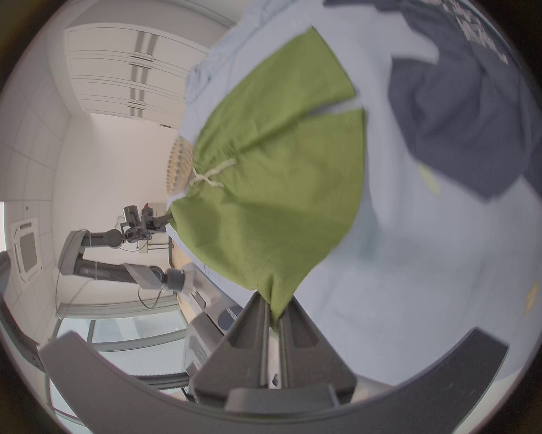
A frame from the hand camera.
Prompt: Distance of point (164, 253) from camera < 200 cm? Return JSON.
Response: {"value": false}

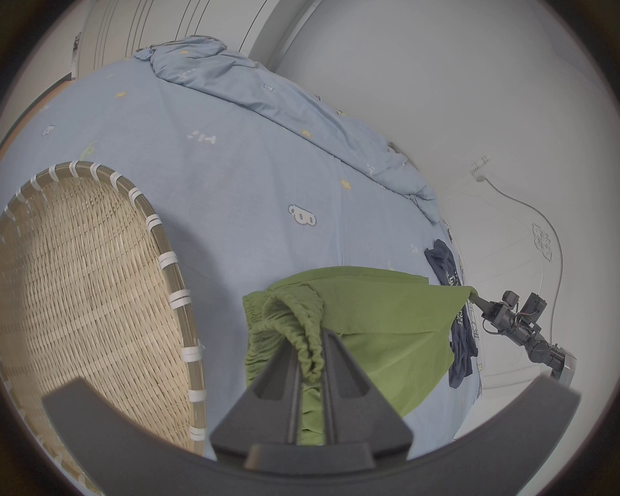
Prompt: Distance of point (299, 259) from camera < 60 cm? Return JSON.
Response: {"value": true}

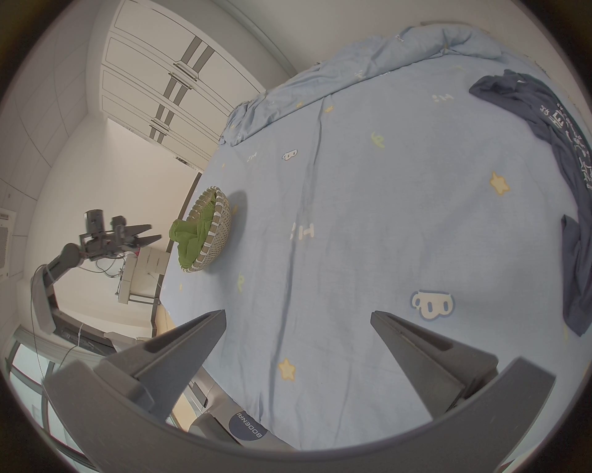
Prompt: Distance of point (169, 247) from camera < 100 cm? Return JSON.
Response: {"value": false}

